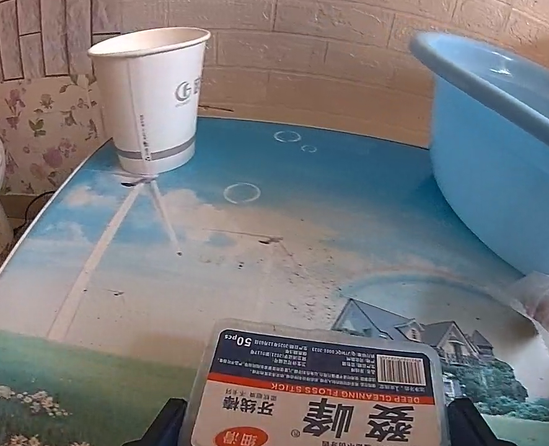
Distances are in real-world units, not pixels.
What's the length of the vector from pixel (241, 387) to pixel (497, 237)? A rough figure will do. 16 cm
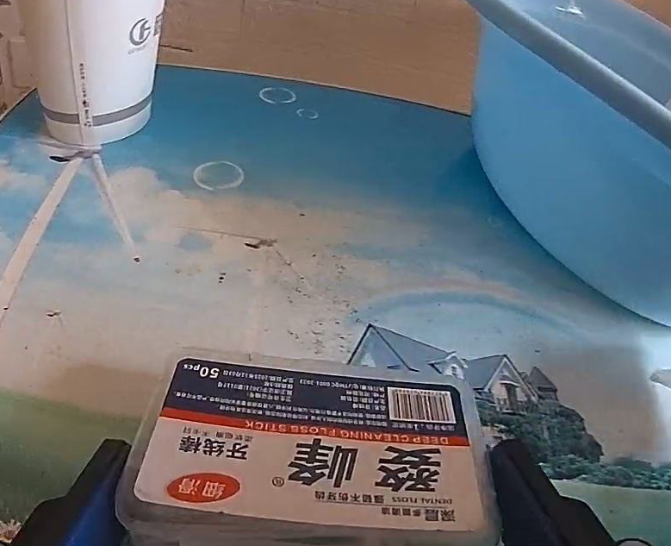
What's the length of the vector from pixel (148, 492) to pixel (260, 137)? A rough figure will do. 19 cm
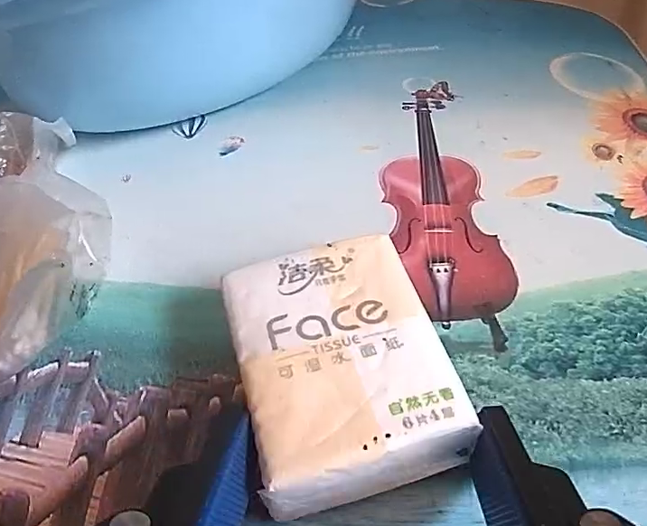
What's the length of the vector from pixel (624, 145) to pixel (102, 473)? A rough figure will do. 22 cm
